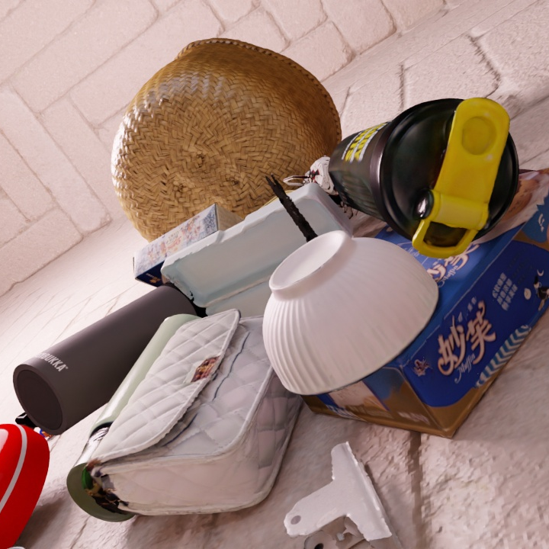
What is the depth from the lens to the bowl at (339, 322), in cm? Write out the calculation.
Opposite edges: (264, 312), (433, 312)
Actual span across the line of sight ≈ 10.7 cm
Span in the image = 433 - 264 = 169 px
Focal length ≈ 700 px
Distance = focal length * actual span / span in the image = 700 * 10.7 / 169 = 44.3 cm
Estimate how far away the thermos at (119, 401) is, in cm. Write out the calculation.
Opposite edges: (168, 317), (102, 520)
Actual span across the line of sight ≈ 20.2 cm
Span in the image = sqrt((168 - 102)^2 + (520 - 317)^2) = 213 px
Distance = focal length * actual span / span in the image = 700 * 20.2 / 213 = 66.4 cm
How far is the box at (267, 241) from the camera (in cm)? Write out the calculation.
Opposite edges: (190, 299), (346, 216)
Actual span across the line of sight ≈ 17.1 cm
Span in the image = sqrt((346 - 190)^2 + (299 - 216)^2) = 177 px
Distance = focal length * actual span / span in the image = 700 * 17.1 / 177 = 67.6 cm
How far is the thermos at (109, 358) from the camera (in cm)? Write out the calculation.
Opposite edges: (16, 422), (202, 313)
Actual span across the line of sight ≈ 24.2 cm
Span in the image = sqrt((202 - 16)^2 + (422 - 313)^2) = 216 px
Distance = focal length * actual span / span in the image = 700 * 24.2 / 216 = 78.4 cm
